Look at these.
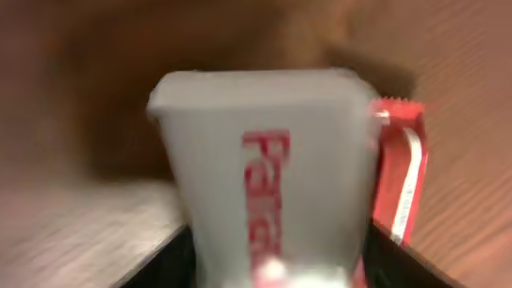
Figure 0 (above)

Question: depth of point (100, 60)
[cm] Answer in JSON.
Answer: {"result_cm": 10.2}

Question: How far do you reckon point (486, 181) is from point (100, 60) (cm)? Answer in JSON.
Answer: {"result_cm": 21.9}

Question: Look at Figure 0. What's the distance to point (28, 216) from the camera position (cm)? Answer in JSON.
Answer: {"result_cm": 10.7}

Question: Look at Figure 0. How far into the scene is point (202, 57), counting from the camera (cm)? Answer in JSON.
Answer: {"result_cm": 11.2}

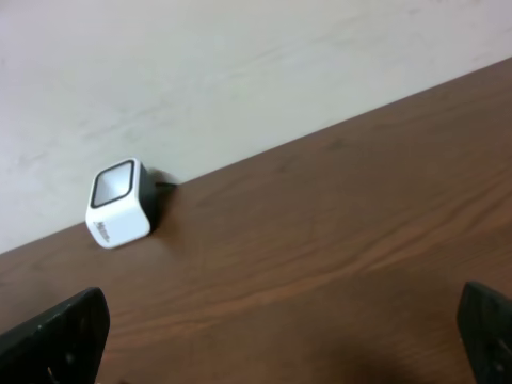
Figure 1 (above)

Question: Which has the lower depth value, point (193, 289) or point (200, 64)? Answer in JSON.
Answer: {"result": "point (193, 289)"}

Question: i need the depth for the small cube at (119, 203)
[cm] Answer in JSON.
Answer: {"result_cm": 51.2}

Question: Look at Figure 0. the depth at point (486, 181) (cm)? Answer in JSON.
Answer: {"result_cm": 18.5}

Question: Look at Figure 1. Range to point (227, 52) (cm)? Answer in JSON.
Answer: {"result_cm": 53.9}

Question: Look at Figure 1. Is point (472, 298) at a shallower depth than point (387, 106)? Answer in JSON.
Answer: {"result": true}

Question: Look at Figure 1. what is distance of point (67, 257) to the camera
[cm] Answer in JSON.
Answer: {"result_cm": 57.7}

